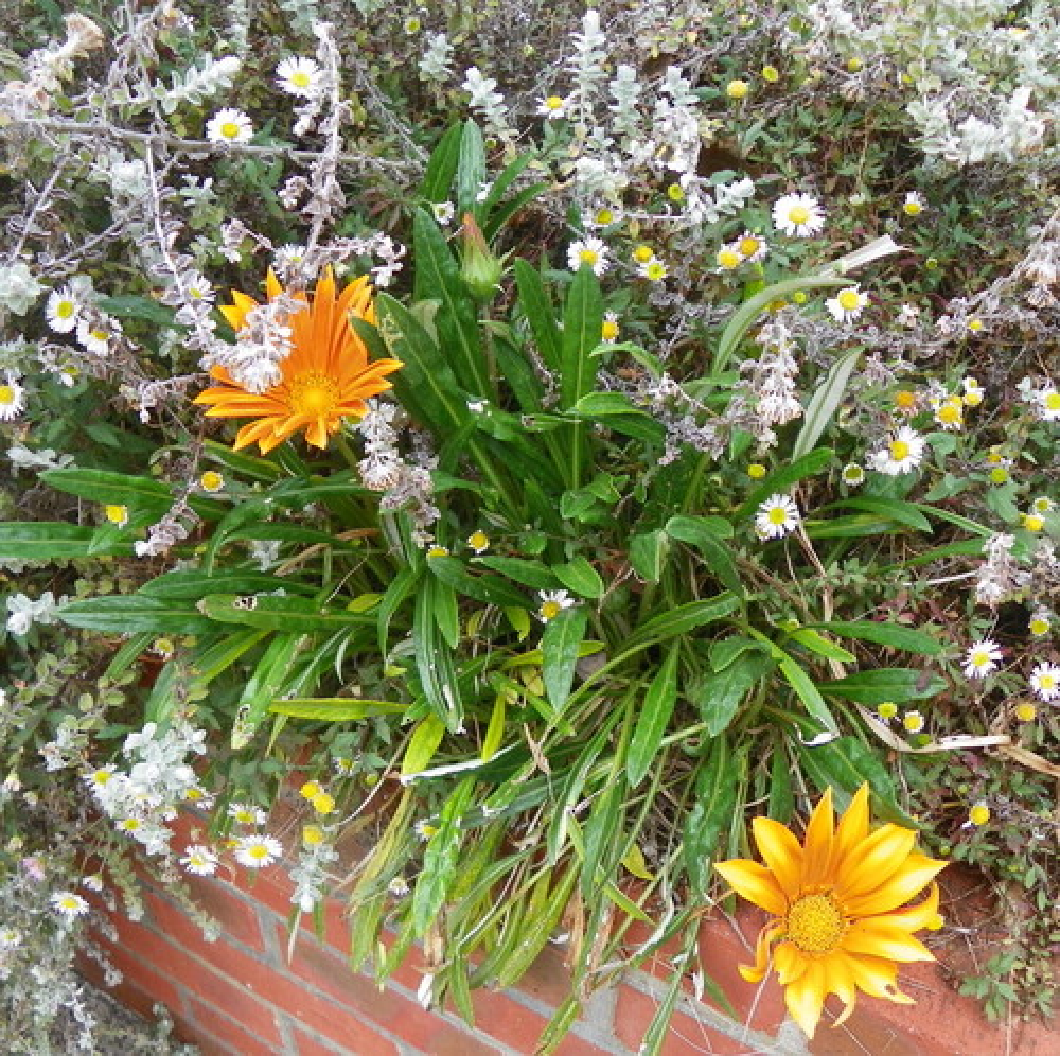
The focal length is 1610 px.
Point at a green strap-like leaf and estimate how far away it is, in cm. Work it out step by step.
Location: (654, 719)
Edges: (632, 785), (677, 645)
Apparent span = √((677 - 632)² + (785 - 645)²) = 147 px
Real span ≈ 5.2 cm
Depth = focal length × real span / apparent span = 1610 × 5.2 / 147 = 57.0 cm
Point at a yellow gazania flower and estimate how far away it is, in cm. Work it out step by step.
Location: (836, 908)
Edges: (813, 1035), (863, 785)
Apparent span = √((863 - 813)² + (1035 - 785)²) = 255 px
Real span ≈ 8.4 cm
Depth = focal length × real span / apparent span = 1610 × 8.4 / 255 = 53.0 cm
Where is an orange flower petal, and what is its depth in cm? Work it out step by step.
Location: (885, 940)
Edges: (846, 931), (933, 955)
Apparent span = √((933 - 846)² + (955 - 931)²) = 90 px
Real span ≈ 2.9 cm
Depth = focal length × real span / apparent span = 1610 × 2.9 / 90 = 51.9 cm
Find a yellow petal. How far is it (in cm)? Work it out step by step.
Location: (895, 887)
Edges: (851, 914), (944, 861)
Apparent span = √((944 - 851)² + (914 - 861)²) = 107 px
Real span ≈ 3.5 cm
Depth = focal length × real span / apparent span = 1610 × 3.5 / 107 = 52.7 cm
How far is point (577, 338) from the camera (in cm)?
57.7
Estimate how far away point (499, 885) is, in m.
0.62
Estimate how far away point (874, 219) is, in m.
0.67
